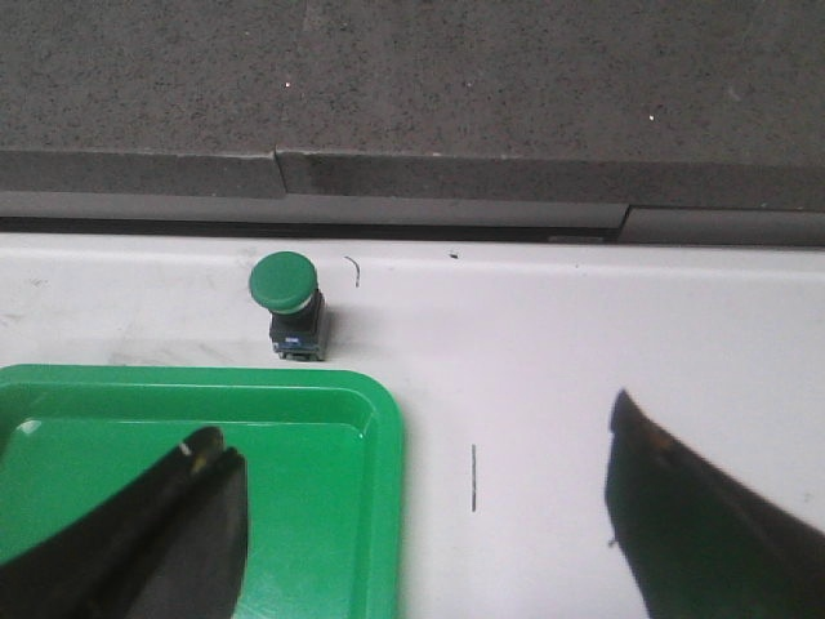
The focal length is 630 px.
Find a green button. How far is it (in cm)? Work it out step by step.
Pixel: (285, 277)
Endpoints: (249, 282), (316, 282)
Span in the image = 316 - 249 = 67 px
Physical span: about 3.7 cm
Depth = focal length * physical span / span in the image = 630 * 3.7 / 67 = 34.8 cm
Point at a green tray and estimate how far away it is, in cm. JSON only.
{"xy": [316, 432], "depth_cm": 38.2}
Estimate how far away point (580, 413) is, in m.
0.387
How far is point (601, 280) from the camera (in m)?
0.436
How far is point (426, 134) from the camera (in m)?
0.383
